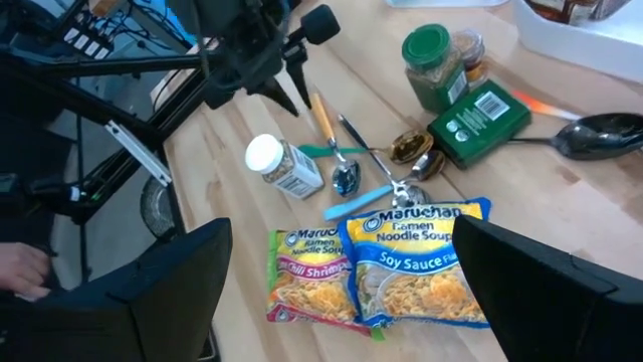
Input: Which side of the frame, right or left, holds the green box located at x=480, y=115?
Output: Right.
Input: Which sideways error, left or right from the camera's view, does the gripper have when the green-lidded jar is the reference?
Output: Left.
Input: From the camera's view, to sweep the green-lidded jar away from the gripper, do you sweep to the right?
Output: Yes.
